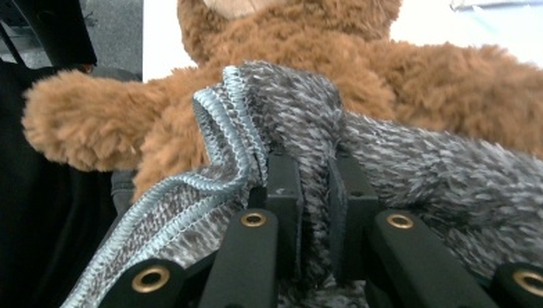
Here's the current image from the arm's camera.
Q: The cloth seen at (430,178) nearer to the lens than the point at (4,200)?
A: Yes
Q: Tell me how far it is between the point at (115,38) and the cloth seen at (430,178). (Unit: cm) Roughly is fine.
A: 131 centimeters
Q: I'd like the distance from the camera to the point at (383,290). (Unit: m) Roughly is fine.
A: 0.07 meters
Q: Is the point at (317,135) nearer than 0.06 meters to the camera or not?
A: No
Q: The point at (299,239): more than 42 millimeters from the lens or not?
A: Yes
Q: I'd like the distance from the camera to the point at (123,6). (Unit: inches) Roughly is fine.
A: 48 inches
